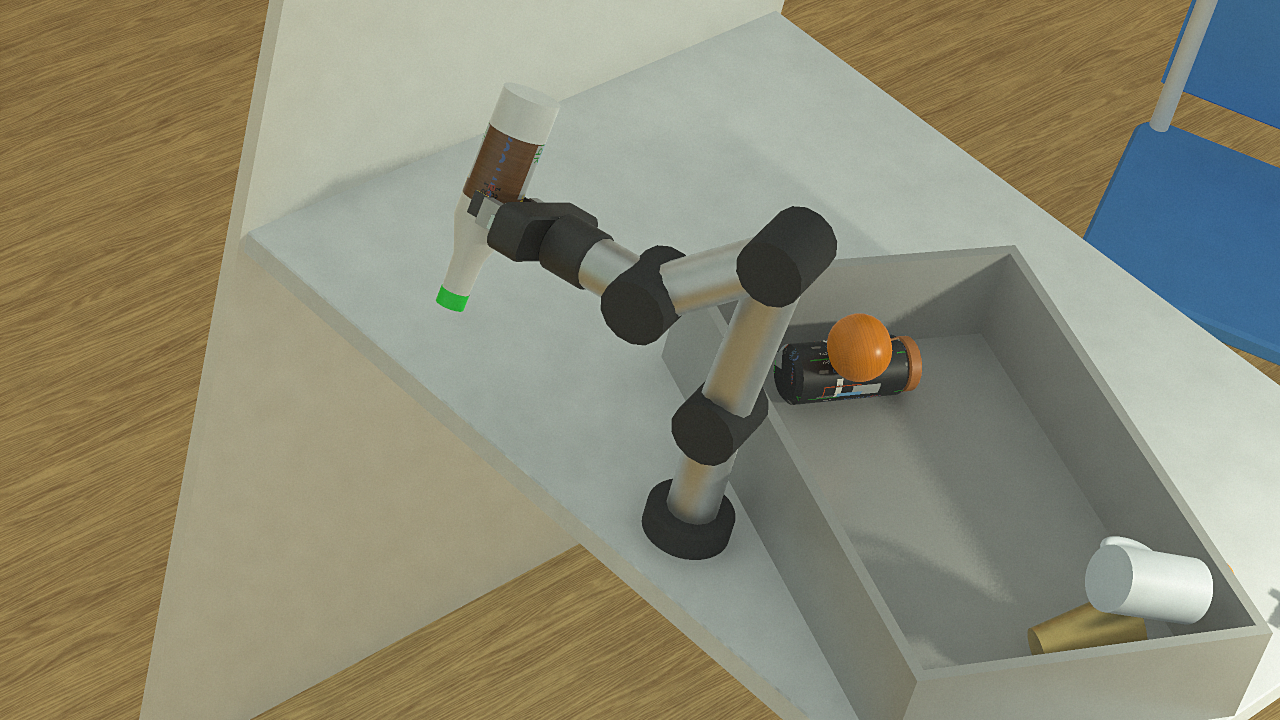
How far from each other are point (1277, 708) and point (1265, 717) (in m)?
0.030

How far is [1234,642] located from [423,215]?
102.3 cm

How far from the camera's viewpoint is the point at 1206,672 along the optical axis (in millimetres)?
3511

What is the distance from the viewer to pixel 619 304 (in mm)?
3400

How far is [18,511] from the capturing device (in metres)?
4.672

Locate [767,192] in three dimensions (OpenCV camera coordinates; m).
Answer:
(0.147, -0.193, 4.083)

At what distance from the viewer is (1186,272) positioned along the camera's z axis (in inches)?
190.87

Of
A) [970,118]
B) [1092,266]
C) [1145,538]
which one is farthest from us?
[970,118]

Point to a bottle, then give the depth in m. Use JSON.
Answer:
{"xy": [497, 180], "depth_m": 3.488}

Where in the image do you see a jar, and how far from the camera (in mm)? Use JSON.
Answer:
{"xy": [823, 383], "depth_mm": 3766}

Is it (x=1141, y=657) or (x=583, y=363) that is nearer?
(x=1141, y=657)

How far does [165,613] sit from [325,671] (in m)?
0.401

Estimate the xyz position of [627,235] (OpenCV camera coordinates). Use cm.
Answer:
(-1.4, -13.9, 396.5)

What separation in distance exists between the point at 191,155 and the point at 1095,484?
198.6 centimetres

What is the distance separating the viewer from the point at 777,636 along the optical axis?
3.526m

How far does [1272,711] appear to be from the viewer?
16.090 feet

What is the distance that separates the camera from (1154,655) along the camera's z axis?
345.8 centimetres

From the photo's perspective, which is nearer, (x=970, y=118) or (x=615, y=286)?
(x=615, y=286)

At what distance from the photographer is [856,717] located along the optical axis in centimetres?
346.3
